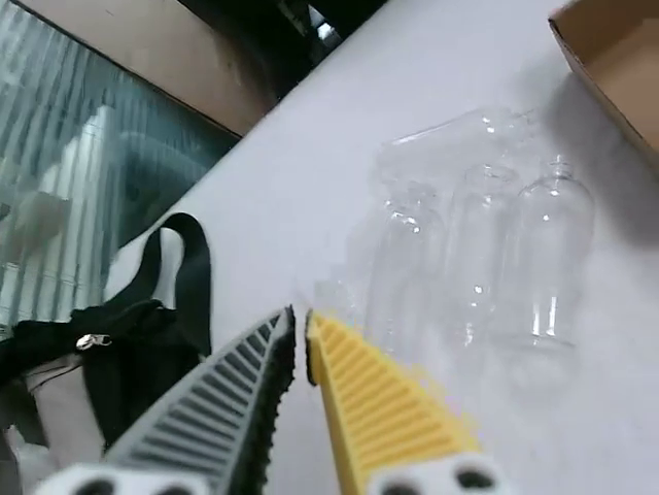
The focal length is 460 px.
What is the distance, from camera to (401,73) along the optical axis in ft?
1.431

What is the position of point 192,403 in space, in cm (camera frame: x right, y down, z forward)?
(-2.8, 3.1, 9.3)

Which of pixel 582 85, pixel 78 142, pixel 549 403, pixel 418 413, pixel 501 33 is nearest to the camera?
pixel 418 413

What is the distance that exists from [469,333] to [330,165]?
224 mm

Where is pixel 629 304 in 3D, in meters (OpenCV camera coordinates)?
(0.161, 0.030, 0.251)

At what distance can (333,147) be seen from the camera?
461 millimetres

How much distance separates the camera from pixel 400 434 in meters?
0.088

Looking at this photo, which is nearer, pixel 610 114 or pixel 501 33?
pixel 610 114

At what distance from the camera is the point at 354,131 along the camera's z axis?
17.65 inches

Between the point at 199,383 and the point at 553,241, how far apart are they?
0.839 feet

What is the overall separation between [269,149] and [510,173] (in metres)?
0.290

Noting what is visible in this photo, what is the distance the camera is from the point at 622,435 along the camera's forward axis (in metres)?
0.233

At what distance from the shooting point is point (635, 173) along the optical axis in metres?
0.273

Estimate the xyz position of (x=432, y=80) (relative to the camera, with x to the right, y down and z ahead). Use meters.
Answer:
(0.089, -0.146, 0.407)

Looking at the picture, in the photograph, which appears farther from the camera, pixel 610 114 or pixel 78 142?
pixel 78 142

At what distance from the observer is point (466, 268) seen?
0.321 meters

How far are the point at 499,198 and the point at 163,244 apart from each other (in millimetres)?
389

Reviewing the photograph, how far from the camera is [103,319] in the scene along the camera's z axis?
43.1 centimetres

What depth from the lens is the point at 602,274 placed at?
0.869ft

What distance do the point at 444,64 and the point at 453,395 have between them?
0.277 metres

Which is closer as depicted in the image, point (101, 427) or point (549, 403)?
point (549, 403)

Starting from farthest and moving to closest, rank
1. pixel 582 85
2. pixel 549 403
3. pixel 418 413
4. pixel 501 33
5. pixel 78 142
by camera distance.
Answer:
pixel 78 142, pixel 501 33, pixel 582 85, pixel 549 403, pixel 418 413

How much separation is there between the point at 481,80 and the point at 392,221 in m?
0.132
